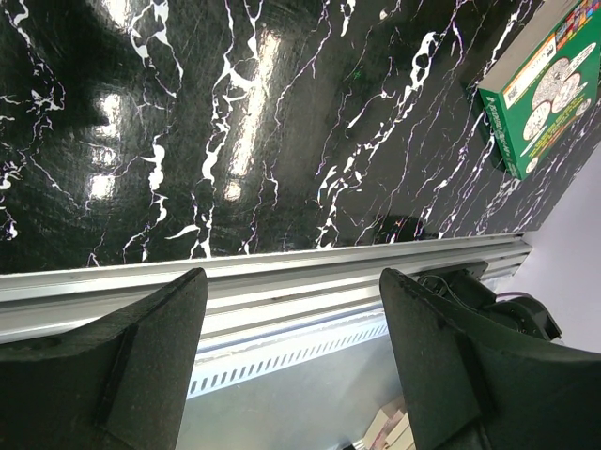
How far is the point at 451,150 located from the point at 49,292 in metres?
0.375

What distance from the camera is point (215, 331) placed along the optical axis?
32.9 cm

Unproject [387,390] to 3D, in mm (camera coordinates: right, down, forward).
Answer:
(170, 323, 725)

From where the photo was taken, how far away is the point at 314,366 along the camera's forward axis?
0.478 meters

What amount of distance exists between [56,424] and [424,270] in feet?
1.657

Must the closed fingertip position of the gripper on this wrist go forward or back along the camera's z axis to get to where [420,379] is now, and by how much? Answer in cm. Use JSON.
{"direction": "back", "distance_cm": 4.3}

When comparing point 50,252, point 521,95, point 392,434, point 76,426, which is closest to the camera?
point 76,426

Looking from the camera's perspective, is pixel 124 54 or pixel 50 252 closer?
pixel 124 54

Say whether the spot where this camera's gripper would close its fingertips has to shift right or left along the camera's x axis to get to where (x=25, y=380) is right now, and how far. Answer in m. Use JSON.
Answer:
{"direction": "left", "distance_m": 0.037}

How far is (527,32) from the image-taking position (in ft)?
1.114

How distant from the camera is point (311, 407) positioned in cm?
55.1

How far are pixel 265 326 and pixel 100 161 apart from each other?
230 mm

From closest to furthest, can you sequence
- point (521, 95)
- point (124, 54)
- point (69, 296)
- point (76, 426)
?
point (76, 426)
point (124, 54)
point (69, 296)
point (521, 95)

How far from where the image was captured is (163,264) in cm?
25.8

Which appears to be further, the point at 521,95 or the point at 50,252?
the point at 521,95

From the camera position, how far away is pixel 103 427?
7.1 cm

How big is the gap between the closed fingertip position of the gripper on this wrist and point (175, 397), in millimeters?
62

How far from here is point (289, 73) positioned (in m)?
0.232

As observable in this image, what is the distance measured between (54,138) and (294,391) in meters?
0.420

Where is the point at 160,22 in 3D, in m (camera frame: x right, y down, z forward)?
(-0.069, -0.101, 0.177)

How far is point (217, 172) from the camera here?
0.242 m

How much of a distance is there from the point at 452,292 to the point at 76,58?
1.741 feet

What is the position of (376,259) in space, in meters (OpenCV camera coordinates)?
(0.087, 0.036, 0.429)

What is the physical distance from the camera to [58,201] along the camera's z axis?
196 mm

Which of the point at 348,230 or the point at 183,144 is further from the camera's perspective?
the point at 348,230

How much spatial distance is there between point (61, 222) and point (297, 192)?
0.528 feet

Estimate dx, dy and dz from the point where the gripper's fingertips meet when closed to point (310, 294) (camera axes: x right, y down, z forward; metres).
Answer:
(0.011, 0.050, 0.236)
